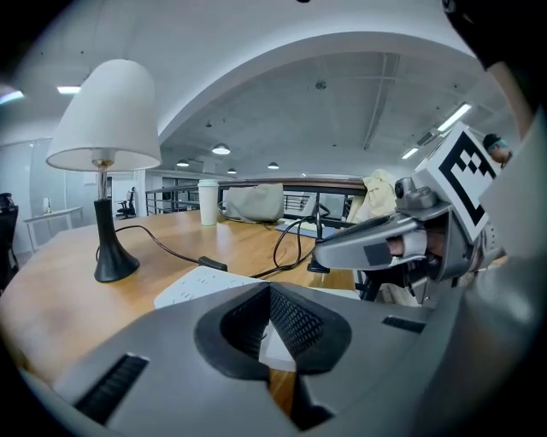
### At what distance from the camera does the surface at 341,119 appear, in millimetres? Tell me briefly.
The camera is separated from the surface at 341,119 by 2771 millimetres.

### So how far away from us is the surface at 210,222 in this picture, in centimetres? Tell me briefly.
The distance from the camera to the surface at 210,222 is 51.4 centimetres.

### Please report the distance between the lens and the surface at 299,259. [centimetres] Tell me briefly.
The camera is separated from the surface at 299,259 by 27.0 centimetres.

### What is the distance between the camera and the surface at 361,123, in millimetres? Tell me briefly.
Seen from the camera, the surface at 361,123 lies at a depth of 2753 millimetres.

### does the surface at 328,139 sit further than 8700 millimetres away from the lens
no

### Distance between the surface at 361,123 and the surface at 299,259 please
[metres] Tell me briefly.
Straight-line distance, the surface at 361,123 to the surface at 299,259: 4.552 metres.

